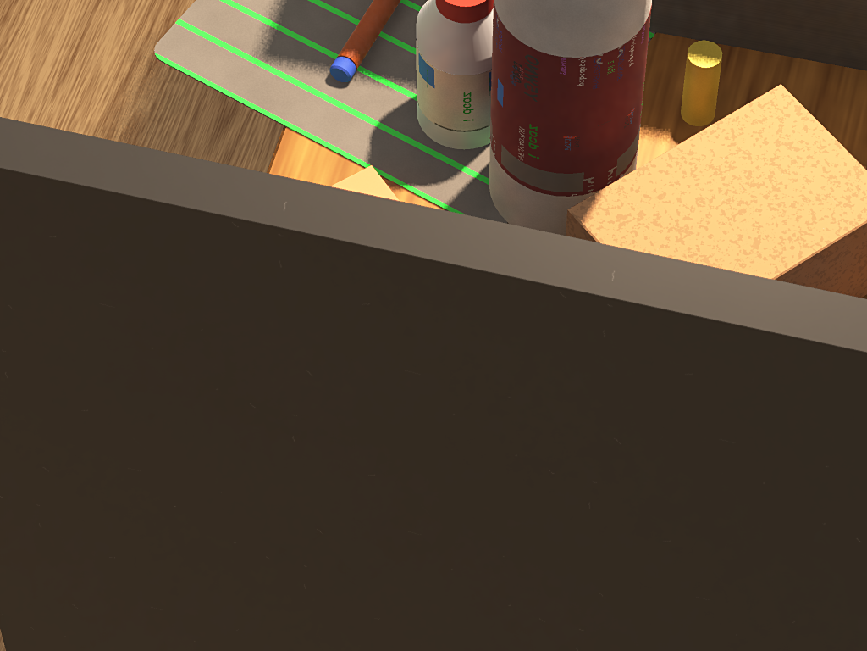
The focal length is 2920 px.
- Camera-to-cylinder @ x=701, y=83 range? In m, please.
- Measured from the camera, the cylinder @ x=701, y=83 is 1.52 meters away.
- Is the point at x=394, y=436 at a shallower depth than the point at x=698, y=235? (yes/no)
- yes
- From where this photo was taken, how far away is the point at x=527, y=115? In m, please.
- Measured from the camera, the point at x=527, y=115 is 1.43 meters away.
- depth of the point at x=730, y=117
In m, please.
- The camera sees the point at x=730, y=117 at a depth of 1.46 meters.
- What's the as-the-crow-flies distance from the cylinder @ x=701, y=83 to the point at x=658, y=470? In m, please.
- The straight-line distance between the cylinder @ x=701, y=83 and the point at x=658, y=470 is 0.54 meters.
